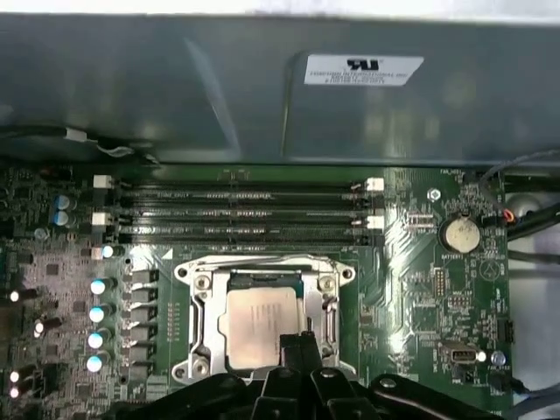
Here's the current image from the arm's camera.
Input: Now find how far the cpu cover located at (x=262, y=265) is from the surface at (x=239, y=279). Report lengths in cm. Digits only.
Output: 1.5
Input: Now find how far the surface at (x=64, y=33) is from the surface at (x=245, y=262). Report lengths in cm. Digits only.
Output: 14.5
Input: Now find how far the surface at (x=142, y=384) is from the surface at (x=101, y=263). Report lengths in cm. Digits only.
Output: 7.2
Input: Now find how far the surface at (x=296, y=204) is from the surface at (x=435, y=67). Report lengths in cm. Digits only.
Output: 12.0
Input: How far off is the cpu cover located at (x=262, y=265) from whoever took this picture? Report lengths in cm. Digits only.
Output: 19.7
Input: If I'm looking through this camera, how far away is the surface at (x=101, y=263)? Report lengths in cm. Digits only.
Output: 19.7
